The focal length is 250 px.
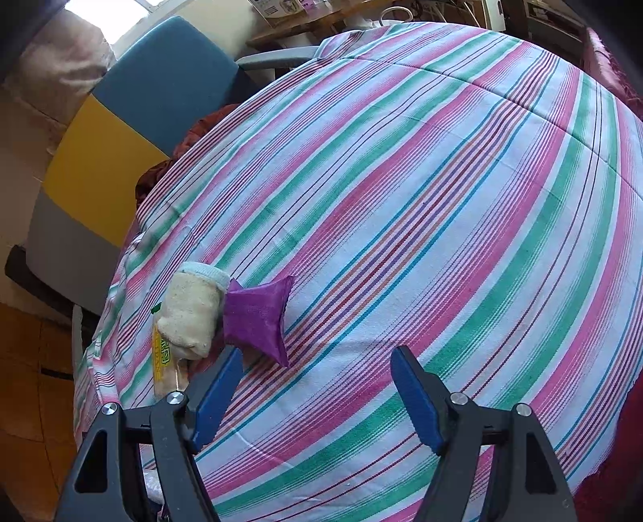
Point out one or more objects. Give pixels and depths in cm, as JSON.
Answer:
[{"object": "purple pouch", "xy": [257, 317], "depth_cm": 14.9}, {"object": "cream pouch", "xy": [193, 313], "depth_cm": 16.7}]

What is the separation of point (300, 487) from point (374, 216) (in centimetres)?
19.3

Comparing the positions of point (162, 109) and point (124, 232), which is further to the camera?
point (124, 232)

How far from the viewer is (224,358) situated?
0.100m

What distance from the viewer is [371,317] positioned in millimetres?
143

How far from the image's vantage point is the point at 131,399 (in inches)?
9.03

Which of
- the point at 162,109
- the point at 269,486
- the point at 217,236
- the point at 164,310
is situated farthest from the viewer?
the point at 162,109

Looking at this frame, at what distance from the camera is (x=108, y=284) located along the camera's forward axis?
2.406 feet

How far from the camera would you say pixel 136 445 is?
0.181 ft

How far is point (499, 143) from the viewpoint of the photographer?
0.131m

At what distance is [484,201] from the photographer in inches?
5.05

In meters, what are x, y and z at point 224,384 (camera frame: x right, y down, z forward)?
(-0.038, 0.042, 0.090)

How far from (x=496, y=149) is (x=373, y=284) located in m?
0.148

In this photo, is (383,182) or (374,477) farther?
(383,182)

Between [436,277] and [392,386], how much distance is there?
0.067 m

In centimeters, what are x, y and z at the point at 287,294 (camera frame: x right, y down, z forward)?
(-1.8, 0.9, 15.4)

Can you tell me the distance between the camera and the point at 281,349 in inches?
5.78

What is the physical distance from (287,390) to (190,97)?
2.742 ft
